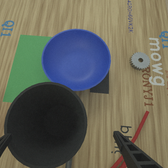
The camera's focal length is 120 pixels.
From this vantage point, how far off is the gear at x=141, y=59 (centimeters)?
The range from the camera to the gear at x=141, y=59 is 26.4 centimeters.
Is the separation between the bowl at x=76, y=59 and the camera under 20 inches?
Yes.
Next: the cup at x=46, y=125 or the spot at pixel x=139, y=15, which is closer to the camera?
Between the cup at x=46, y=125 and the spot at pixel x=139, y=15, the lens is nearest to the cup at x=46, y=125.
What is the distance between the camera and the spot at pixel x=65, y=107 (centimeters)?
The spot at pixel x=65, y=107 is at a depth of 22.7 centimeters.
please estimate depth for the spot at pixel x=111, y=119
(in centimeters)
The spot at pixel x=111, y=119 lies at roughly 23.1 centimeters from the camera.
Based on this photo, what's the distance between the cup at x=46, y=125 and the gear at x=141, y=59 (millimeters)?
The gear at x=141, y=59 lies at a distance from the cup at x=46, y=125 of about 242 millimeters.
